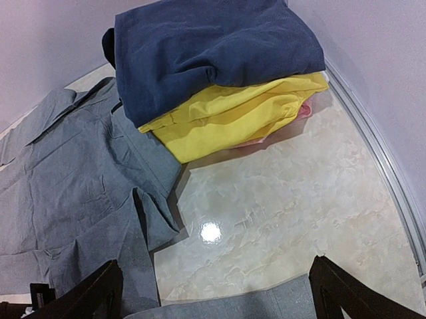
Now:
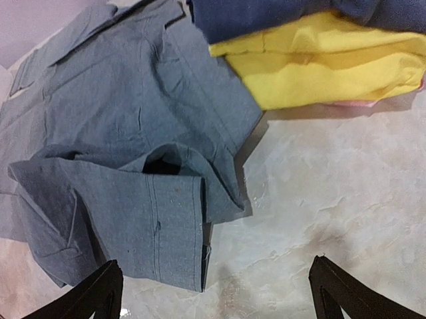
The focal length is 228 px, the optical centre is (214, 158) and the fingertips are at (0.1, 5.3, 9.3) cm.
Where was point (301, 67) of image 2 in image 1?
[201, 128]
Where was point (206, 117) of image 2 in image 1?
[146, 175]
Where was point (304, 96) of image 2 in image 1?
[207, 148]
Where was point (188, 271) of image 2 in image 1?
[150, 285]
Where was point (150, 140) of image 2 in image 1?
[112, 197]
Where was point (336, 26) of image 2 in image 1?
[220, 93]
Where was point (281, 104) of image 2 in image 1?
[192, 157]
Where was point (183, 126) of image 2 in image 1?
[132, 184]
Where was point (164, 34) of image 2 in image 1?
[111, 117]
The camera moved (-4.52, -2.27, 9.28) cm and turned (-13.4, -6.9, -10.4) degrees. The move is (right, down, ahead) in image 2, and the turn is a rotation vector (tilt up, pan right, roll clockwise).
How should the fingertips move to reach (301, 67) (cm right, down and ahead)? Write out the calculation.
Match in image 1: (201, 128)
Lens distortion: too large to triangulate
Depth by eye ≈ 17.6 cm
Right of the camera ≈ 7.5 cm
Down from the camera ≈ -7.9 cm
Offset = (right, down, depth) − fingertips = (7.5, -7.9, 17.6) − (0.1, 5.3, 9.3) = (7.4, -13.2, 8.3) cm
Between the fingers? no
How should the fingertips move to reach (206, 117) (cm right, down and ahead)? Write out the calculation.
Match in image 1: (146, 175)
Lens distortion: too large to triangulate
Depth by eye ≈ 21.3 cm
Right of the camera = (x − centre x) × depth / focal length = (206 − 214) × 21.3 / 228 = -0.7 cm
Down from the camera = (y − centre y) × depth / focal length = (117 − 158) × 21.3 / 228 = -3.8 cm
Offset = (right, down, depth) − fingertips = (-0.7, -3.8, 21.3) − (0.1, 5.3, 9.3) = (-0.8, -9.1, 12.0) cm
Between the fingers? no
